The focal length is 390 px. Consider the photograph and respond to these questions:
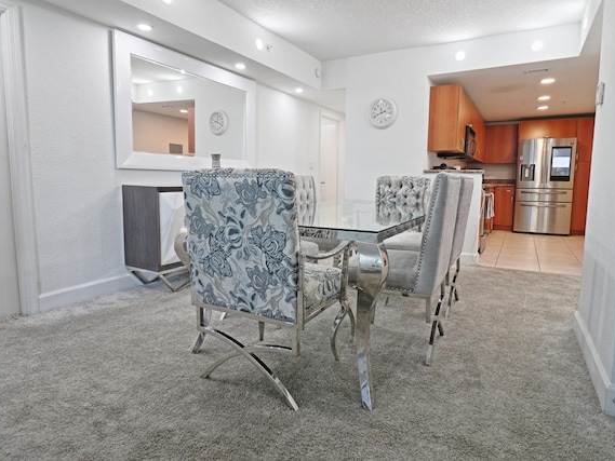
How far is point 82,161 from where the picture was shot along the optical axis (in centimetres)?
294

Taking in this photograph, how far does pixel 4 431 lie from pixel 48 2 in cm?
262

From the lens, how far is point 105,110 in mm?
3068

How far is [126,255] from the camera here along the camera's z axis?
129 inches

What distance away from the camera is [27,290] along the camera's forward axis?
2.66 metres

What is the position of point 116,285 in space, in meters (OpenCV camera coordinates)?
(-1.55, 0.45, 3.22)

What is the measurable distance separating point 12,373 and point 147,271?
4.43ft

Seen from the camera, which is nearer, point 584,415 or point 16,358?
point 584,415

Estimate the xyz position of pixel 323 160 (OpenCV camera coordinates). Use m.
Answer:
(0.27, -1.16, 6.47)

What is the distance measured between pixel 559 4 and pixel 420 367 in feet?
11.2

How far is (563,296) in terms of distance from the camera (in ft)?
10.1

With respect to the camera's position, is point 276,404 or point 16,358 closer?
point 276,404

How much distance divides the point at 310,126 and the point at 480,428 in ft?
16.8

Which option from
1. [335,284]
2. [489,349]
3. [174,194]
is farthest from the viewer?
[174,194]

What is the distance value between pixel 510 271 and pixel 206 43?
11.9ft

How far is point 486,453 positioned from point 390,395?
1.43 feet

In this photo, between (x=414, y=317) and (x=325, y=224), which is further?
(x=414, y=317)

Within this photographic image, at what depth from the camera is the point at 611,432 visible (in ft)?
4.57

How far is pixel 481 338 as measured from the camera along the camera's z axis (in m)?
2.25

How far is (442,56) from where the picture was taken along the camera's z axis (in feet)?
14.4

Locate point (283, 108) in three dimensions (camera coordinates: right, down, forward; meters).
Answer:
(-0.32, -1.66, 5.34)

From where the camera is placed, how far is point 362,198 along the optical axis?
499 cm

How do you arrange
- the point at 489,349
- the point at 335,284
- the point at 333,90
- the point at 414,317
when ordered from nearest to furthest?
the point at 335,284, the point at 489,349, the point at 414,317, the point at 333,90
